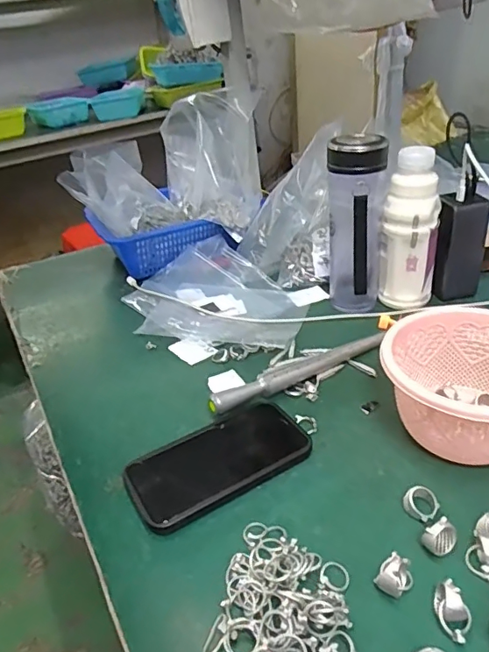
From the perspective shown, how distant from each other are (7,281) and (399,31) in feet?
2.63

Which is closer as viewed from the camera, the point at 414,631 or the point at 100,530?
the point at 414,631

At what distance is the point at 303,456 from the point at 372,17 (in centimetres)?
46.3

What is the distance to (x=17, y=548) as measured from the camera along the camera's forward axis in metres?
1.18

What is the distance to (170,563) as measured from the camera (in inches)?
14.91

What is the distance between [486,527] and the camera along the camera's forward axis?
1.225 ft

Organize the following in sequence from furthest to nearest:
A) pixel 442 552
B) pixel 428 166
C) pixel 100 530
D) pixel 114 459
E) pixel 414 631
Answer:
1. pixel 428 166
2. pixel 114 459
3. pixel 100 530
4. pixel 442 552
5. pixel 414 631

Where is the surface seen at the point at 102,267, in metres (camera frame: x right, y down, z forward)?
(-0.242, -0.100, 0.860)

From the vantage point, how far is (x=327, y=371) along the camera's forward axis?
55.4 cm

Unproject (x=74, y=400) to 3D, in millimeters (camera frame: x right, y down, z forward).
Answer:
(-186, 82, 550)

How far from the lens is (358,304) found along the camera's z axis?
671mm

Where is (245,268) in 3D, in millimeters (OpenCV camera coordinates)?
(2, -85, 748)

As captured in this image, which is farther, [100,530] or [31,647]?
[31,647]

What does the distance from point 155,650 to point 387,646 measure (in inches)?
5.86

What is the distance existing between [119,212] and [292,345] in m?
0.38

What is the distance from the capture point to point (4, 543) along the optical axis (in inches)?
46.50

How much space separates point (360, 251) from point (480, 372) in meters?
0.20

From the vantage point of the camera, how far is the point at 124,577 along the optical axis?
372 millimetres

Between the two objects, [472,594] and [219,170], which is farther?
[219,170]

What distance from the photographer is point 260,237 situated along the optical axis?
0.74 metres

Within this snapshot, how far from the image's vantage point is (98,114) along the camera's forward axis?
78.59 inches

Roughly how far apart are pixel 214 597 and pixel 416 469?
0.660 feet

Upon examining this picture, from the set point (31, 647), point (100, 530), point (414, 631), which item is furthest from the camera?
point (31, 647)
